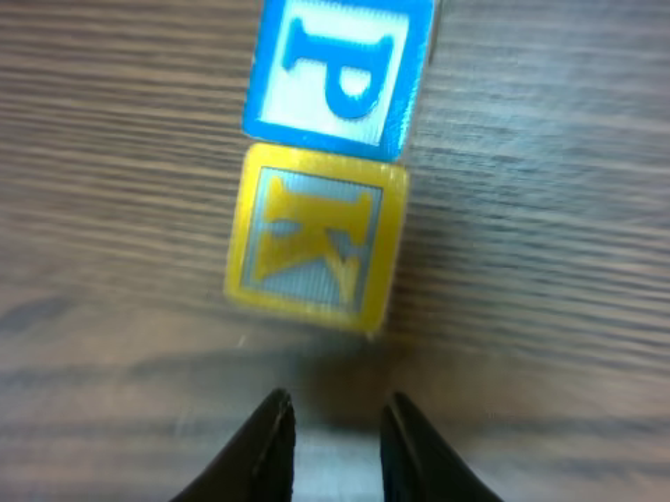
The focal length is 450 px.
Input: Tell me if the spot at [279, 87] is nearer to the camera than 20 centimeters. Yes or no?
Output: yes
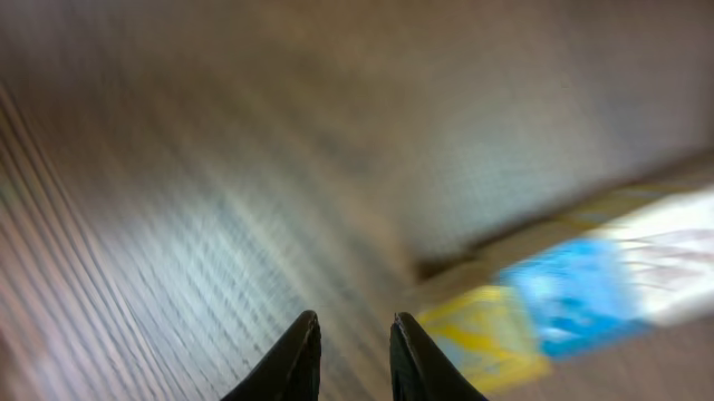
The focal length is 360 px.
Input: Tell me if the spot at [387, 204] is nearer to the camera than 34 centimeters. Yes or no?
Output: yes
